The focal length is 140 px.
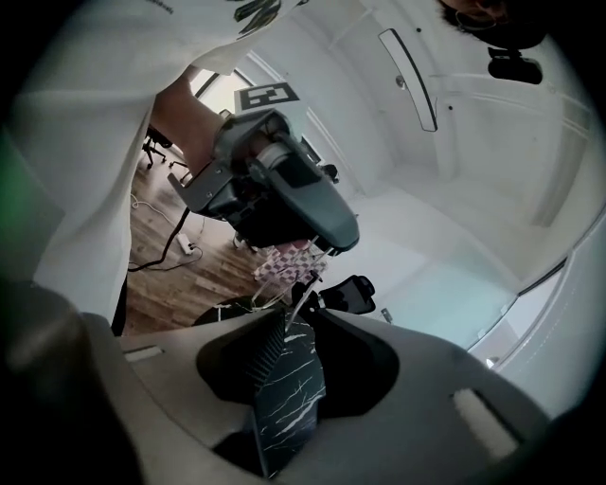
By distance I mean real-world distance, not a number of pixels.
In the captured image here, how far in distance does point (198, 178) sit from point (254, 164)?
56mm

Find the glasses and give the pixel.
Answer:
(284, 290)

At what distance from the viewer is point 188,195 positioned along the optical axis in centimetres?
10.2

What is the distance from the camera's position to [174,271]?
864mm

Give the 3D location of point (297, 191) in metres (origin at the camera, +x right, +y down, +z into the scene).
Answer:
(-0.004, -0.037, 0.104)

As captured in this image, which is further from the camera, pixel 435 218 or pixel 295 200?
pixel 435 218

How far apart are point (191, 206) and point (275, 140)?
88 mm

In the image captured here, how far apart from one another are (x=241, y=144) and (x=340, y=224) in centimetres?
10.0

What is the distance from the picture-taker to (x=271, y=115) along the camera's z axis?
3.42 inches

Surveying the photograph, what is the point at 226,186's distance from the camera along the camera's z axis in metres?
0.104

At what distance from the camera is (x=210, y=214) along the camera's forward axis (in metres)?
0.112

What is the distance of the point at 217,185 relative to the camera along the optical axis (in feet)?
0.334

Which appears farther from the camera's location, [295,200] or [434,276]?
[434,276]

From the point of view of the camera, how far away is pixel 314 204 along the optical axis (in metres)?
0.107

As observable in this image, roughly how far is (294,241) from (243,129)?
11.0cm

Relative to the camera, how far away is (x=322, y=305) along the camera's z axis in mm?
1372

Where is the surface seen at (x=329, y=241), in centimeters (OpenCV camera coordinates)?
(2.2, 0.0, 11.8)

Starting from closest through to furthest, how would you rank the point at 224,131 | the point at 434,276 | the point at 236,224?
the point at 224,131, the point at 236,224, the point at 434,276
